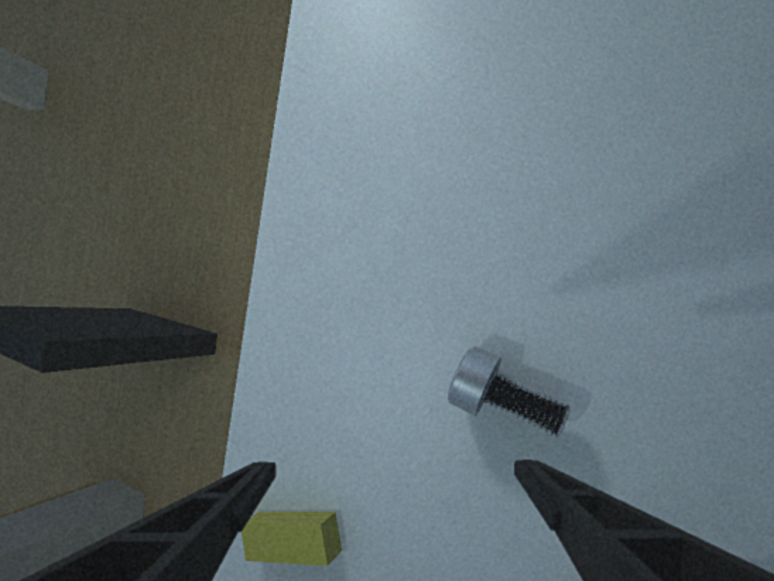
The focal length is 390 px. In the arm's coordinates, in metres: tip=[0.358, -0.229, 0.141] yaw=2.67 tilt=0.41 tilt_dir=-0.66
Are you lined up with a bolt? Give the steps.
Bolt: at (495, 390)
Spot straight below the gripper: (475, 395)
Error right in the image ≈ 0.009 m
Error up in the image ≈ 0.001 m
Image right, in the arm's axes = (cos(yaw), sin(yaw)) = (cos(2.67), sin(2.67)) = (-0.891, 0.454)
Image up, in the arm's axes = (-sin(yaw), cos(yaw)) = (-0.454, -0.891)
Move = error right × image right + error up × image up = 0.009 × (-0.891, 0.454) + 0.001 × (-0.454, -0.891) = (-0.008, 0.003) m
Goal = tip + move = (0.358, -0.229) + (-0.008, 0.003) = (0.350, -0.226) m
Length of the move = √((-0.008)² + 0.003²) = 0.009 m
Lined up (within 0.02 m)? 0.009 < 0.02, so yes
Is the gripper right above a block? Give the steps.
Block: at (293, 537)
Spot straight below the gripper: (475, 395)
Error right in the image ≈ -0.138 m
Error up in the image ≈ -0.116 m
Image right, in the arm's axes = (cos(yaw), sin(yaw)) = (cos(2.67), sin(2.67)) = (-0.891, 0.454)
Image up, in the arm's axes = (-sin(yaw), cos(yaw)) = (-0.454, -0.891)
Move = error right × image right + error up × image up = -0.138 × (-0.891, 0.454) + (-0.116) × (-0.454, -0.891) = (0.176, 0.041) m
Goal = tip + move = (0.358, -0.229) + (0.176, 0.041) = (0.534, -0.188) m
Length of the move = √(0.176² + 0.041²) = 0.181 m
Lined up (within 0.02 m)? 0.181 ≥ 0.02, so no
